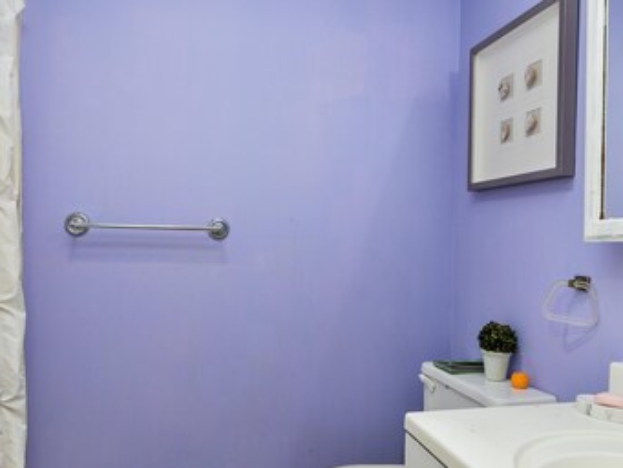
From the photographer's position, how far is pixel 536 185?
138 centimetres

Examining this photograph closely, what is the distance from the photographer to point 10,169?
1404 mm

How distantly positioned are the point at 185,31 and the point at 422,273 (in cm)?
112

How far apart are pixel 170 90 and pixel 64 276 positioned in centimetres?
66

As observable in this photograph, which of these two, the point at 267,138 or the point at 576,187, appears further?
the point at 267,138

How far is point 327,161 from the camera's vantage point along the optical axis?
175 centimetres

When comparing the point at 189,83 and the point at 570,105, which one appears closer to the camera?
the point at 570,105

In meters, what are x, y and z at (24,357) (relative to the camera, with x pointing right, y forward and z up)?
(-0.83, 1.54, -0.36)

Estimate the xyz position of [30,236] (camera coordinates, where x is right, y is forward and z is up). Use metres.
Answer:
(-0.83, 1.57, -0.01)

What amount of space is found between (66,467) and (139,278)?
0.60 m

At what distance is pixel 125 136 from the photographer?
162 centimetres

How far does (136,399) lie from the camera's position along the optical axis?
5.33ft

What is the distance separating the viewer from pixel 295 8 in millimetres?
1725

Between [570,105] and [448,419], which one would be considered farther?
[570,105]

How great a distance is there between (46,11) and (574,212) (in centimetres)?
158

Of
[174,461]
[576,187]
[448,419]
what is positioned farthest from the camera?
[174,461]

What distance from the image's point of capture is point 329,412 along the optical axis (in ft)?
5.72

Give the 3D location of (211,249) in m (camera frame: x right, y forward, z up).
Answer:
(-0.32, 1.67, -0.05)

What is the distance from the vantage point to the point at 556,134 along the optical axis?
4.15ft

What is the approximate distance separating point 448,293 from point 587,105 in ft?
2.87

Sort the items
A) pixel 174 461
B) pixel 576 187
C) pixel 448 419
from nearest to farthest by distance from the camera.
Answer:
pixel 448 419
pixel 576 187
pixel 174 461

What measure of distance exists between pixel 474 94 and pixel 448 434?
3.83ft

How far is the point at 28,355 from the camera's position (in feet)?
5.13
